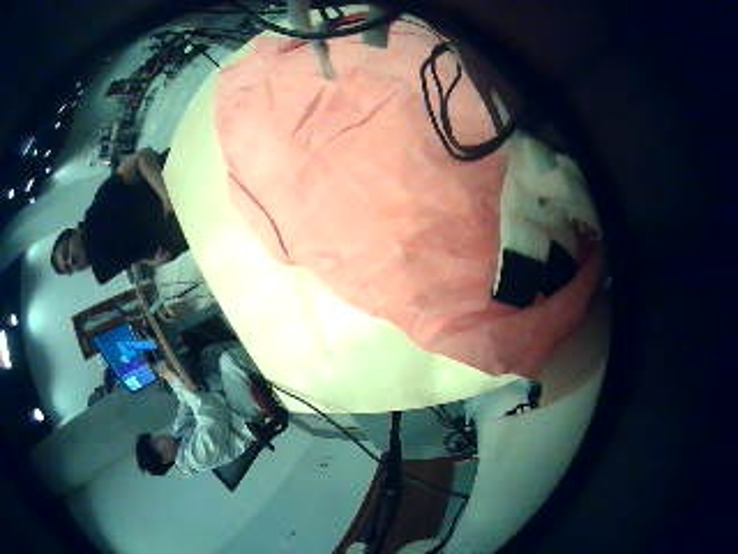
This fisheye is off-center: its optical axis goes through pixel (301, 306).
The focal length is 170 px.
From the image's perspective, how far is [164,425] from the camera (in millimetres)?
1369

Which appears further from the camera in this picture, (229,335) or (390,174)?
(229,335)

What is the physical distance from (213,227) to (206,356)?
1163mm

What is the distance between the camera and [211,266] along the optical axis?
33.5 centimetres

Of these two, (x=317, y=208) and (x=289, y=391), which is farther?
(x=289, y=391)

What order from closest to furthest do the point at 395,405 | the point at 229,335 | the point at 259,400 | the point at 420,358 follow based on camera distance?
the point at 420,358
the point at 395,405
the point at 259,400
the point at 229,335

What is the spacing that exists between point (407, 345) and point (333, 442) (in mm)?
1932

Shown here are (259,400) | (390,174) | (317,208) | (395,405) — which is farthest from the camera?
(259,400)

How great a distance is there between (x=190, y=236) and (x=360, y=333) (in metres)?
0.413

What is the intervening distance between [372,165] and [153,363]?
2436 millimetres

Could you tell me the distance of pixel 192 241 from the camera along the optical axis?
0.344m

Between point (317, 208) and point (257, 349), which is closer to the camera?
point (317, 208)

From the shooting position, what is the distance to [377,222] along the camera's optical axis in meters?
0.133

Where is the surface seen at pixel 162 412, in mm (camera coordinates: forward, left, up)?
(1415, 1578, -1194)

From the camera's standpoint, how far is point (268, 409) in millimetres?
1016

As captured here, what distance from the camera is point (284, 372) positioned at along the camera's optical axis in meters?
0.333

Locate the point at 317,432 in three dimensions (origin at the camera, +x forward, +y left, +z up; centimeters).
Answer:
(169.0, -17.9, -143.3)

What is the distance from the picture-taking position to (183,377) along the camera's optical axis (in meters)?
0.784

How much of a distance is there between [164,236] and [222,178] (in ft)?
2.604

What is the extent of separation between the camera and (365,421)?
1.656 ft

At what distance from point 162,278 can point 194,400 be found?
2997mm

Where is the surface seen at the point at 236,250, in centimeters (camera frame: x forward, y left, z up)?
(27.6, 11.1, 9.7)

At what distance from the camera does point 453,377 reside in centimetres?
16.2
